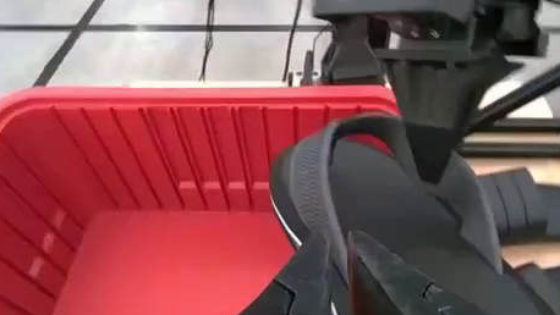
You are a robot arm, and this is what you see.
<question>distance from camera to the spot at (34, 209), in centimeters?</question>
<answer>Roughly 44.8 centimeters.</answer>
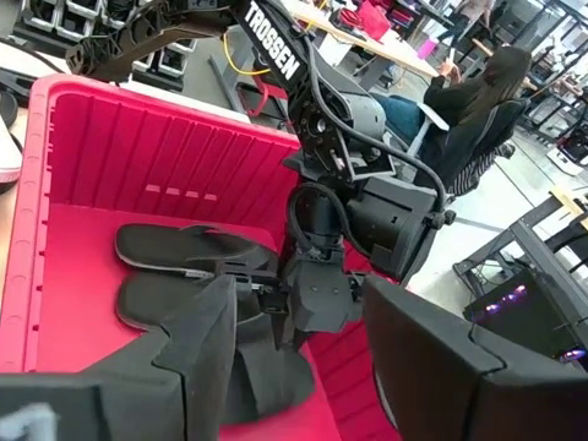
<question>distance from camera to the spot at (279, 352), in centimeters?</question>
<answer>Roughly 52.0 centimeters.</answer>
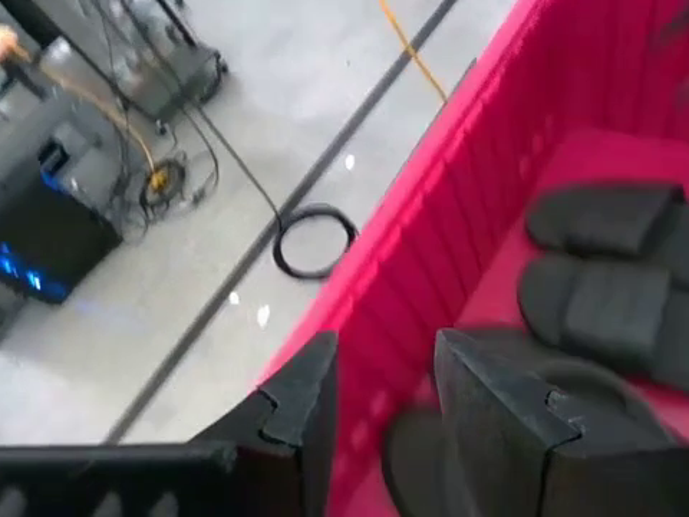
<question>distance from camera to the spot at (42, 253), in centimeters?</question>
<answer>Roughly 205.5 centimeters.</answer>
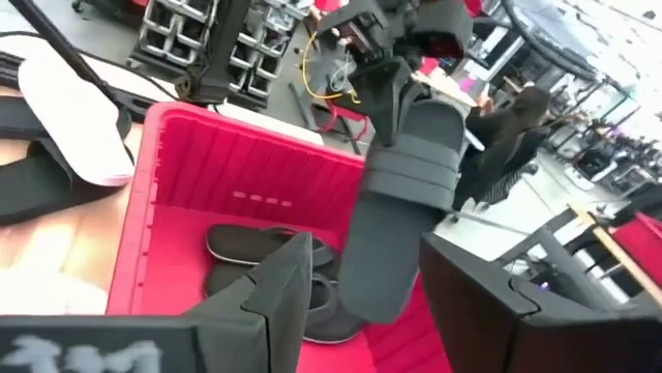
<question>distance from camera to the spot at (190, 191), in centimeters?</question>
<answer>Roughly 57.7 centimeters.</answer>
